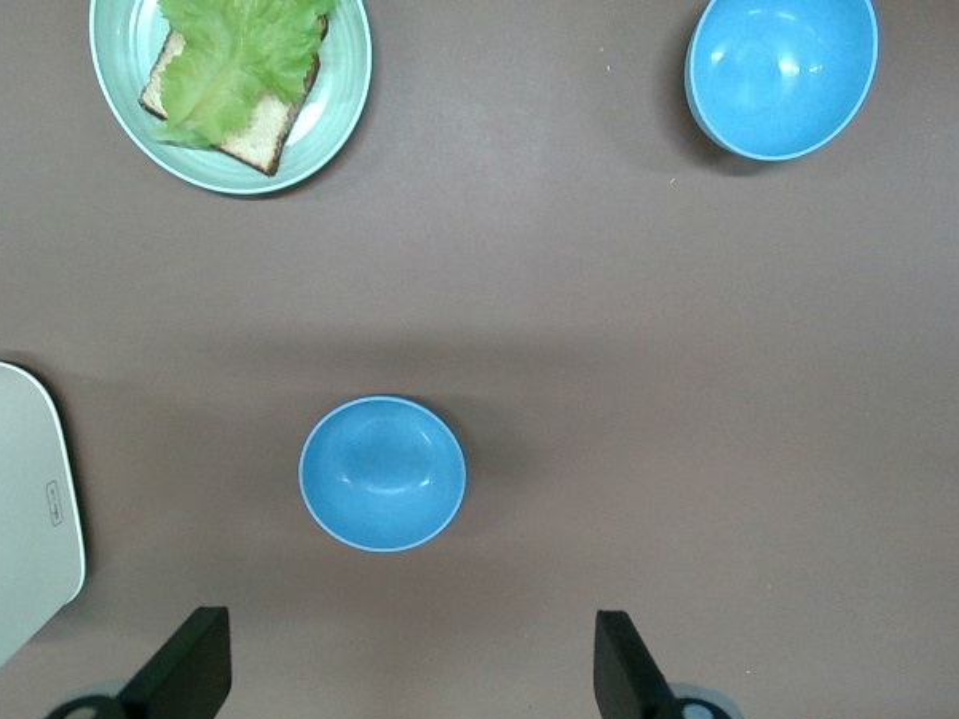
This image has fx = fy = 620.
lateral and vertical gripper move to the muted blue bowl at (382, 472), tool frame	54 mm left and 43 mm down
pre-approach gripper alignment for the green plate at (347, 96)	71 mm left and 254 mm up
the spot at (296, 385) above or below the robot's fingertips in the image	above
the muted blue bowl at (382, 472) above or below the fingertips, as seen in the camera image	above
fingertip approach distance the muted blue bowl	372 mm
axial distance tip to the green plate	318 mm
